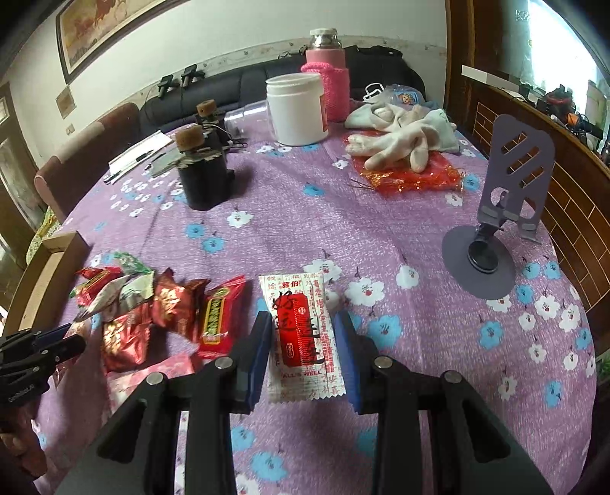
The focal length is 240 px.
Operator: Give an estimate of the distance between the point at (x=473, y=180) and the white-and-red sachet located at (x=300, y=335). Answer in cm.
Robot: 24.7 cm
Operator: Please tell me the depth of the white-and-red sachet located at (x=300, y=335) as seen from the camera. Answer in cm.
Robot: 11.1 cm
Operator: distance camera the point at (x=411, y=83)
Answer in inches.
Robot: 38.0 in
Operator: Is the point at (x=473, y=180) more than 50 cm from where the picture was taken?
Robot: No
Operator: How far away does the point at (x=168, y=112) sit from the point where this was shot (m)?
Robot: 1.091 m
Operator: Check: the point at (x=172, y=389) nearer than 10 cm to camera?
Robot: Yes
